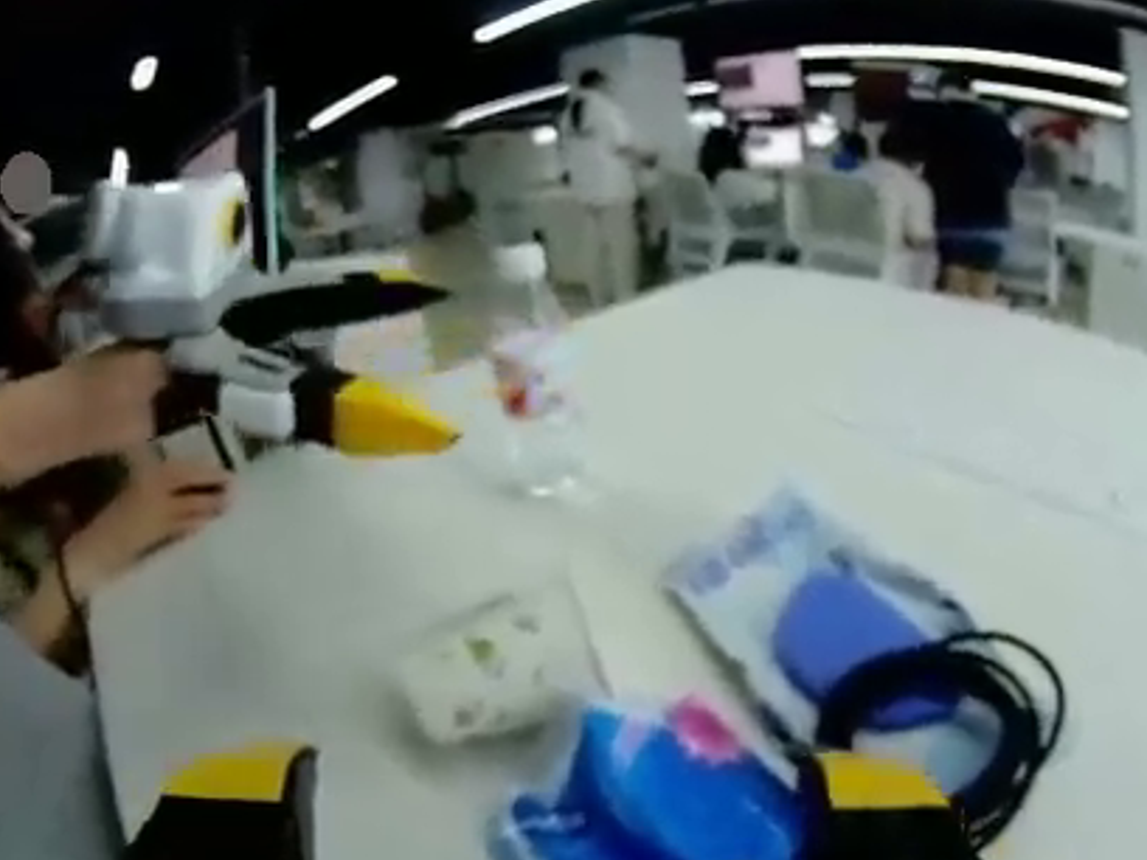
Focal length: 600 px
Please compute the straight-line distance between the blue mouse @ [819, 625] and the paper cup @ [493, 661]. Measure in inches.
6.4 in
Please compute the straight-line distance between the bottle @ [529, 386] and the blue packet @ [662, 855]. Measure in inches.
11.4 in
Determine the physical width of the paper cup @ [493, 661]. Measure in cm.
5.5 cm
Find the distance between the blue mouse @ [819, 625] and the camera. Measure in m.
0.271 m
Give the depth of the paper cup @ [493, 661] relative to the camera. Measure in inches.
9.1 in
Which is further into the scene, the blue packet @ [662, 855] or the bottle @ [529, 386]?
The bottle
